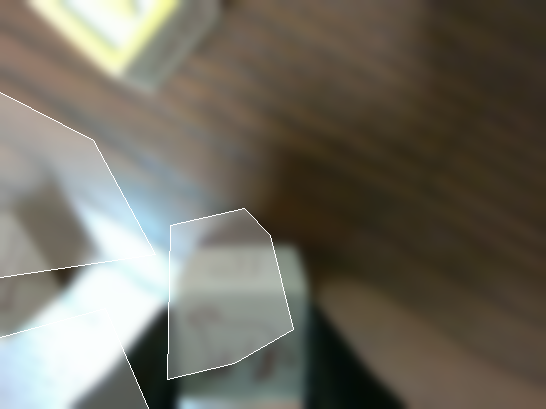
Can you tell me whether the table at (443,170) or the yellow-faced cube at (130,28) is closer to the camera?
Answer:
the yellow-faced cube
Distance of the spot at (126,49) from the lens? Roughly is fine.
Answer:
7cm
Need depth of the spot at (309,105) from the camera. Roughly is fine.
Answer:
10cm
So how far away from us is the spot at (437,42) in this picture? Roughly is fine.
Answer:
10cm
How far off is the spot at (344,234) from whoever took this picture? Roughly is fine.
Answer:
11cm
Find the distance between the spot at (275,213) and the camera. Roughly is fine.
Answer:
11cm
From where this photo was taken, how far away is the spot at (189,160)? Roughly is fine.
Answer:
11cm
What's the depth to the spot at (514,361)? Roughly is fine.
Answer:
12cm
